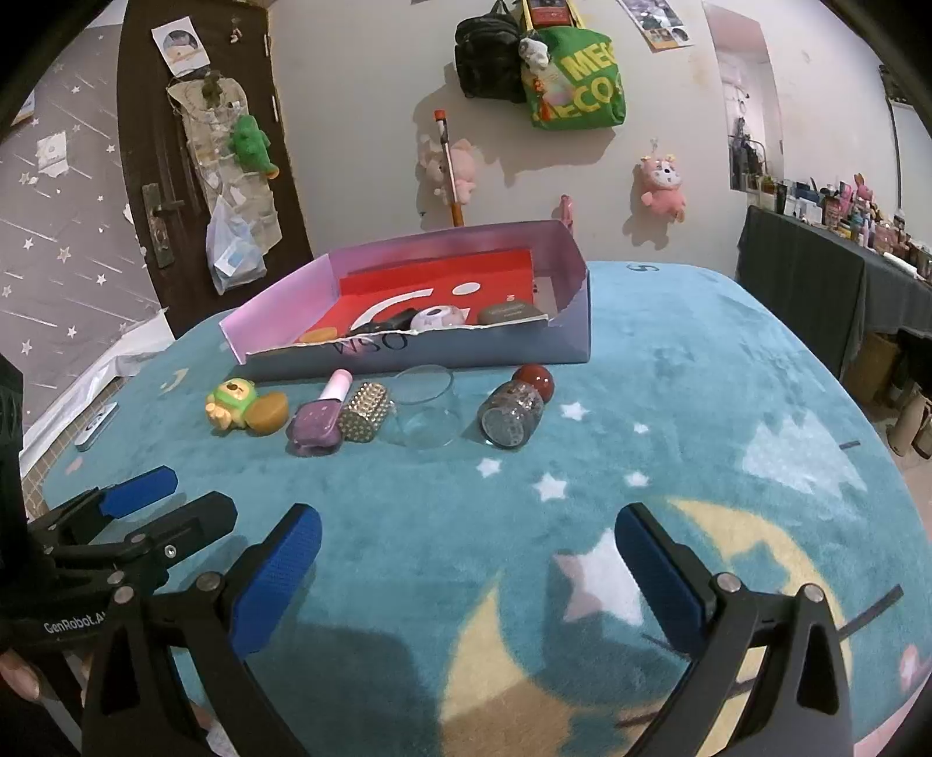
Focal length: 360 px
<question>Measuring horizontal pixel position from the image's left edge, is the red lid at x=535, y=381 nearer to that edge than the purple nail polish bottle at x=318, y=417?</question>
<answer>No</answer>
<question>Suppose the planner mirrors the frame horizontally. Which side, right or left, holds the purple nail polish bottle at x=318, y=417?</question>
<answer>Right</answer>
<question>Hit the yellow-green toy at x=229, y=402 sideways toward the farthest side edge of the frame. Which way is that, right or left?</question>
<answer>Right</answer>
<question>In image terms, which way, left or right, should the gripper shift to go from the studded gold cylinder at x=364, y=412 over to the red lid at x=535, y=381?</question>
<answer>Right</answer>
